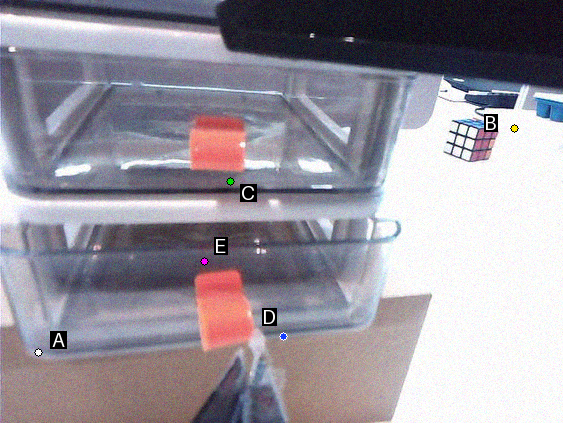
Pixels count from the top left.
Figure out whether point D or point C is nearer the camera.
point C

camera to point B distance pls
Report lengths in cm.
70.2 cm

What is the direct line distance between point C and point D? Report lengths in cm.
8.4 cm

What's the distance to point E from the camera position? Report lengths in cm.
16.0 cm

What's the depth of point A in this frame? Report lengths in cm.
16.7 cm

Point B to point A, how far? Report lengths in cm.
75.9 cm

